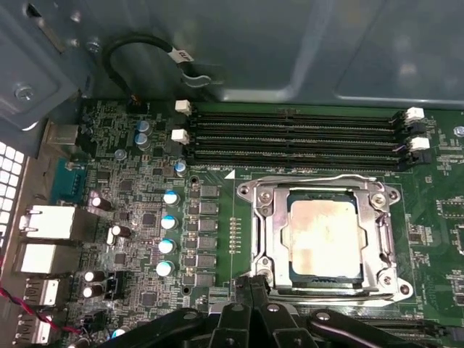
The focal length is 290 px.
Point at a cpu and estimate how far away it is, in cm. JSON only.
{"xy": [323, 238], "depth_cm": 16.6}
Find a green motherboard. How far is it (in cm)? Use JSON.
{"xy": [217, 217], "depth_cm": 17.7}
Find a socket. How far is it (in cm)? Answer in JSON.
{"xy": [388, 239], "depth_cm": 16.8}
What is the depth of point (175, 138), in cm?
17.3
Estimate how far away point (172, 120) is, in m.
0.20
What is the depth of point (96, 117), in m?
0.20
